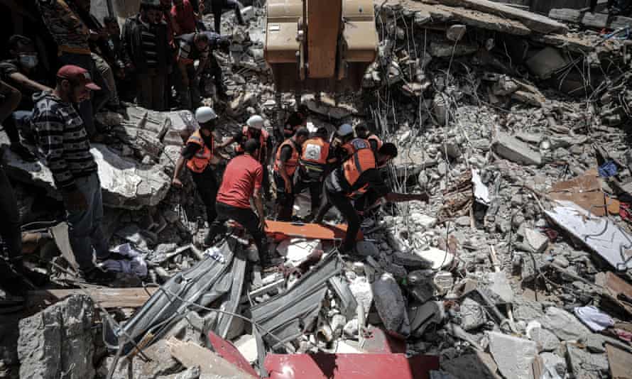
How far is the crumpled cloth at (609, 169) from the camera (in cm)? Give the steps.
Edges: (598, 168), (618, 168)
Real span ≈ 32.4 cm
Apparent span = 618 − 598 = 20 px
Focal length ≈ 340 px
Depth = focal length × real span ÷ apparent span = 340 × 32.4 ÷ 20 = 550.8 cm
